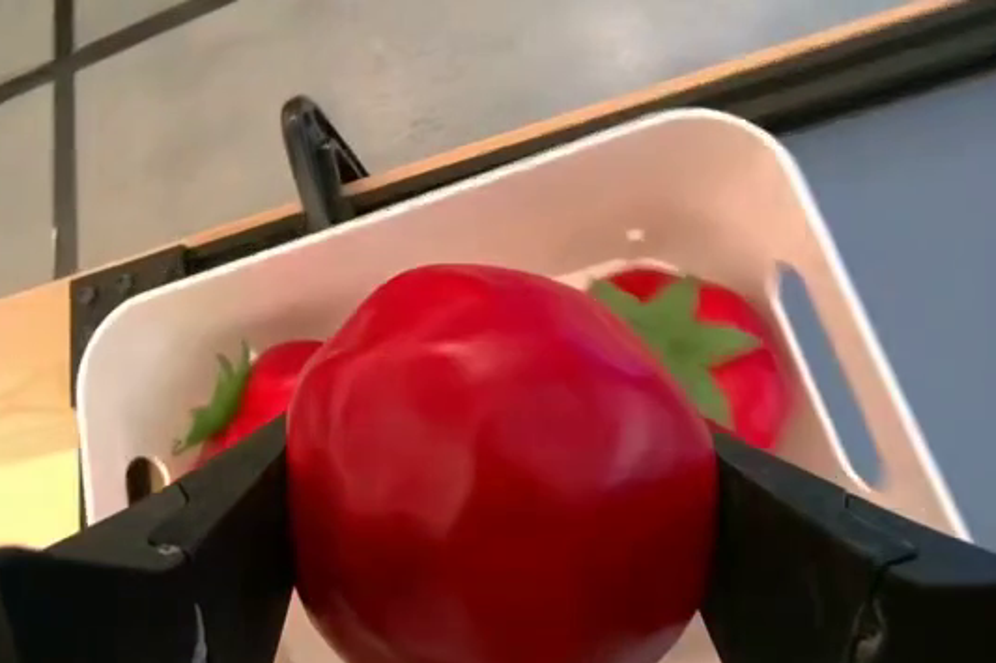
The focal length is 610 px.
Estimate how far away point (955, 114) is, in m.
0.216
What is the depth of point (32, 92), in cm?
168.2
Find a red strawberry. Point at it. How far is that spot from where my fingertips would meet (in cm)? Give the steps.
Where the fingertips would meet: pixel (477, 448), depth: about 11.0 cm
Red strawberry: pixel (705, 329), depth: about 15.8 cm
Forward = object depth - fingertip depth = 15.8 - 11.0 = 4.8 cm
Right of the fingertips: about 6.4 cm
Down from the fingertips: about -2.3 cm
Straight-line distance = sqrt(forward^2 + right^2 + down^2) = sqrt(4.8^2 + 6.4^2 + (-2.3)^2) = 8.3 cm
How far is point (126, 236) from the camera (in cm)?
143.9
